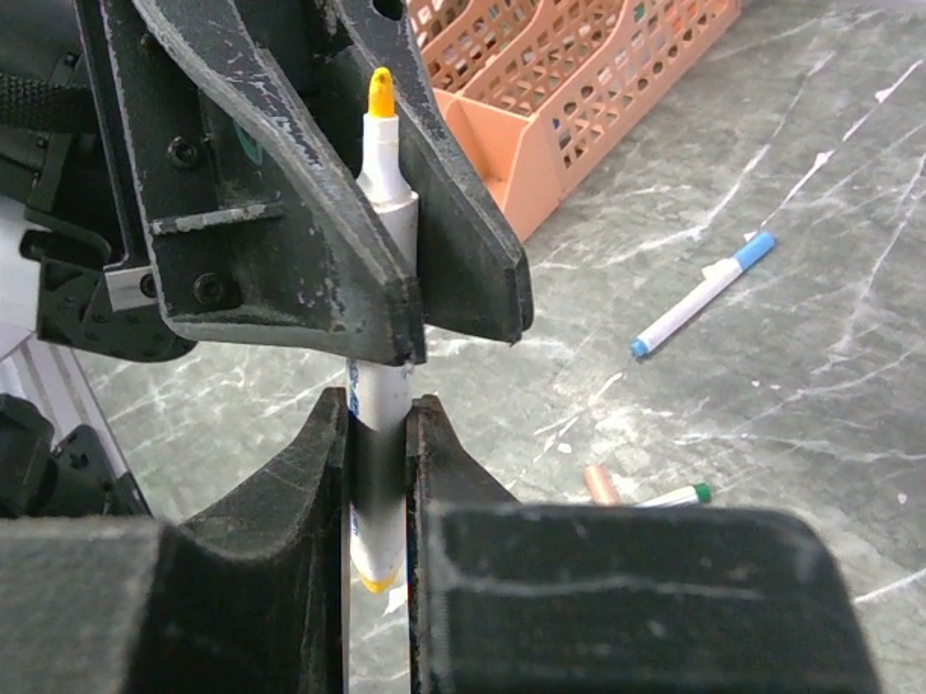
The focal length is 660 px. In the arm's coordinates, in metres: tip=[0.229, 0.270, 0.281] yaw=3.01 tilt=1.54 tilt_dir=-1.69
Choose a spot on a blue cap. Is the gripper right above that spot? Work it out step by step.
Blue cap: pixel (760, 246)
Where the gripper would land: (391, 409)
Error right in the image ≈ 0.153 m
Error up in the image ≈ 0.237 m
Image right, in the arm's axes = (cos(yaw), sin(yaw)) = (cos(3.01), sin(3.01)) = (-0.991, 0.131)
Image up, in the arm's axes = (-sin(yaw), cos(yaw)) = (-0.131, -0.991)
Move = error right * image right + error up * image up = 0.153 * (-0.991, 0.131) + 0.237 * (-0.131, -0.991) = (-0.183, -0.215) m
Target = tip + move = (0.229, 0.270) + (-0.183, -0.215) = (0.046, 0.055) m
Distance to move = sqrt((-0.183)^2 + (-0.215)^2) = 0.282 m
Lined up (within 0.02 m)? 0.282 >= 0.02, so no
